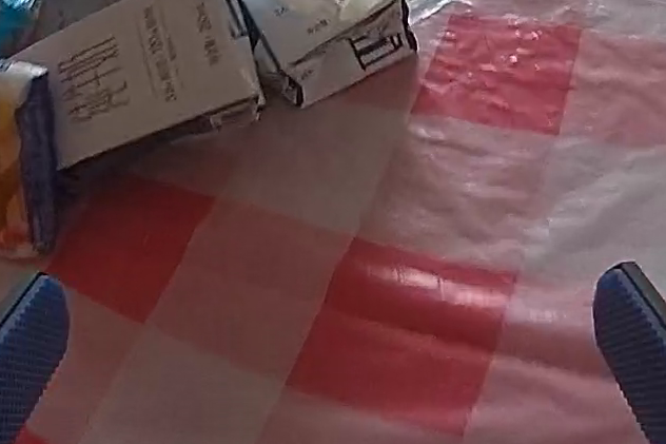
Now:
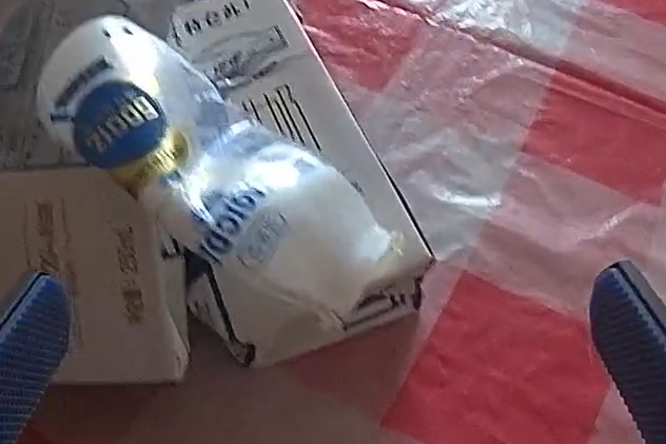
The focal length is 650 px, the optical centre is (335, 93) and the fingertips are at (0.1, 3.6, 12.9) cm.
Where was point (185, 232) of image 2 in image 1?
out of view
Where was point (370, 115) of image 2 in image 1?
out of view
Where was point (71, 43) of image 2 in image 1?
out of view
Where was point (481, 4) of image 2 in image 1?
out of view
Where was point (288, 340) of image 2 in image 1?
[327, 81]
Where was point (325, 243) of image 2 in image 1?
out of view
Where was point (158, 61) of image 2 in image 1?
out of view
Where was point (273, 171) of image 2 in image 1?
out of view
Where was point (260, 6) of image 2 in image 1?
out of view
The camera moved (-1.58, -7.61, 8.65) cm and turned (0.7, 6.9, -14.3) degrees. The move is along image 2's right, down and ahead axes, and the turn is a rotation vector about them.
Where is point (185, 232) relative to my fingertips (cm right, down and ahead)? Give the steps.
Same point in image 1: out of view, so can't triangulate
Estimated depth ≈ 12.5 cm
Right of the camera ≈ -3.0 cm
Down from the camera ≈ 2.8 cm
Offset = (right, down, depth) - fingertips = (-3.0, 2.8, 12.5) - (0.1, 3.6, 12.9) = (-3.1, -0.8, -0.4) cm
Between the fingers? maybe
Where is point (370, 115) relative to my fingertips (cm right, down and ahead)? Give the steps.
Same point in image 1: out of view, so can't triangulate
Estimated depth ≈ 23.9 cm
Right of the camera = (x - centre x) × depth / focal length = (370 - 335) × 23.9 / 650 = 1.3 cm
Down from the camera = (y - centre y) × depth / focal length = (115 - 93) × 23.9 / 650 = 0.8 cm
Offset = (right, down, depth) - fingertips = (1.3, 0.8, 23.9) - (0.1, 3.6, 12.9) = (1.2, -2.8, 11.0) cm
Between the fingers? no
